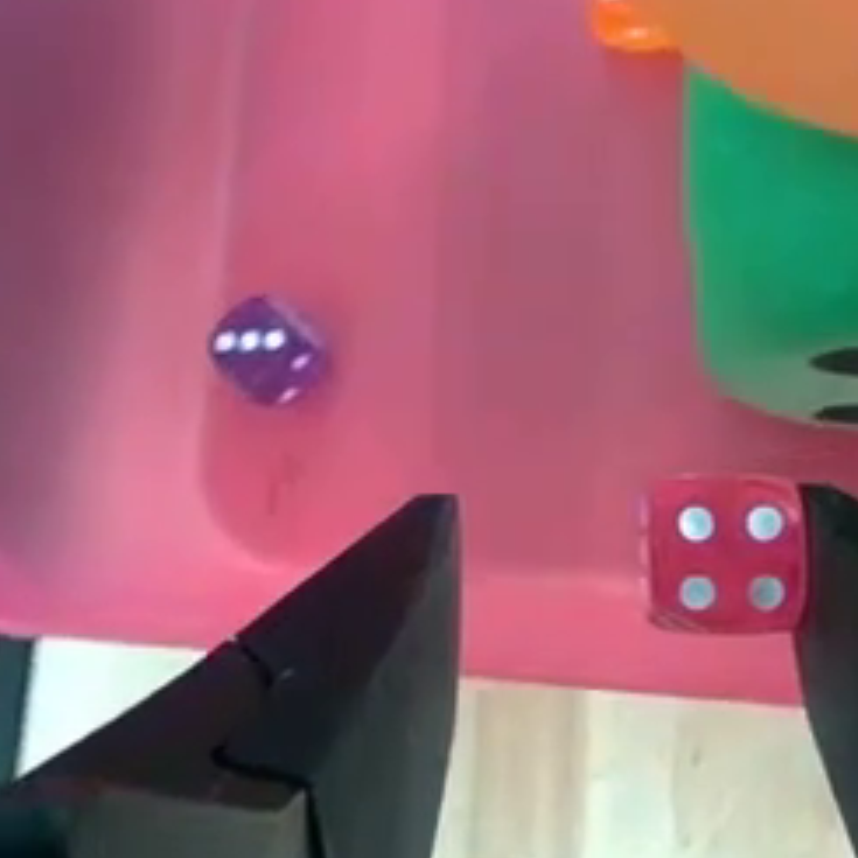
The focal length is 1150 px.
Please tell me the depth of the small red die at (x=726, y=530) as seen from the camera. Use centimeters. Close to 10.2cm.
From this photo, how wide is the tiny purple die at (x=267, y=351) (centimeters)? I'd estimate 1.8cm.
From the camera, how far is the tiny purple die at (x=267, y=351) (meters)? Close to 0.186m.
